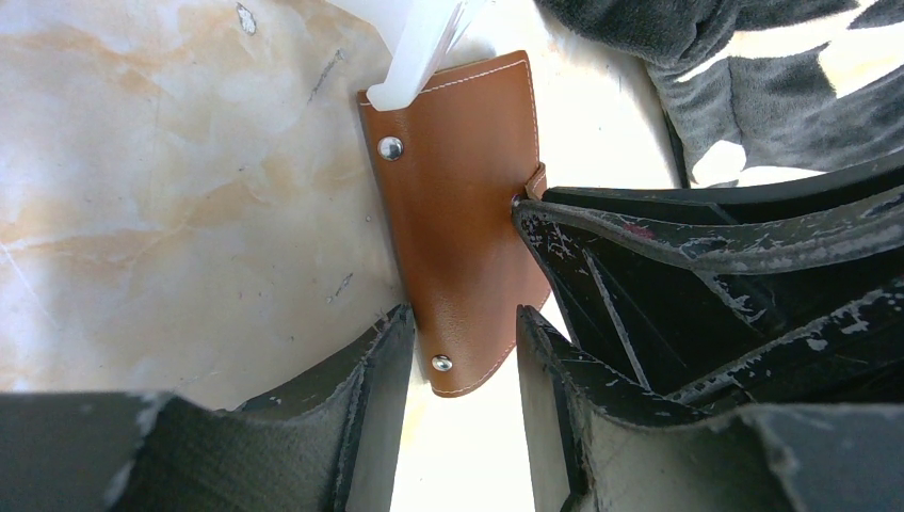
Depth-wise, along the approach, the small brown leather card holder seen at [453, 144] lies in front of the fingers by 1.3 in.
